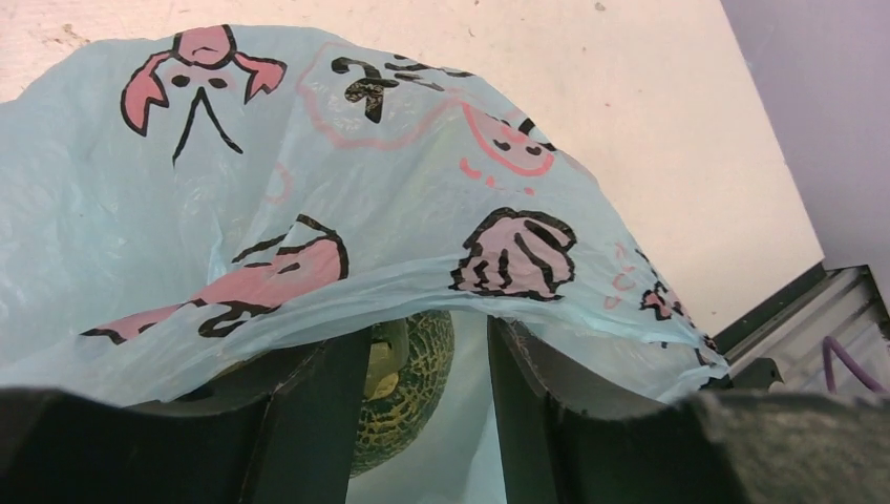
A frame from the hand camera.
the bag at pixel [279, 188] offset from the gripper tips along pointing direction	0.015 m
the bag at pixel [279, 188] lateral side vs the fingertips	left
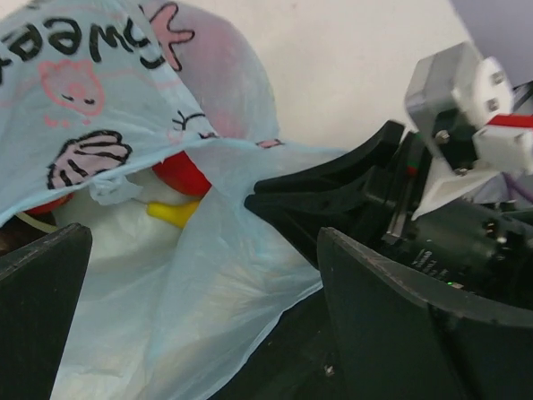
the red fruit at pixel [178, 171] offset from the gripper tips along pointing direction	0.131 m
the red fruit at pixel [178, 171] lateral side vs the fingertips	left
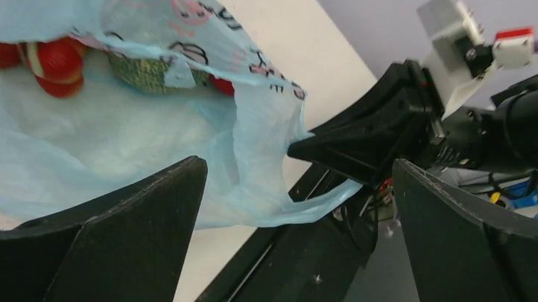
the bag at pixel [80, 145] offset from the gripper tips along pointing direction	0.110 m
the bag at pixel [80, 145] lateral side vs the fingertips	left
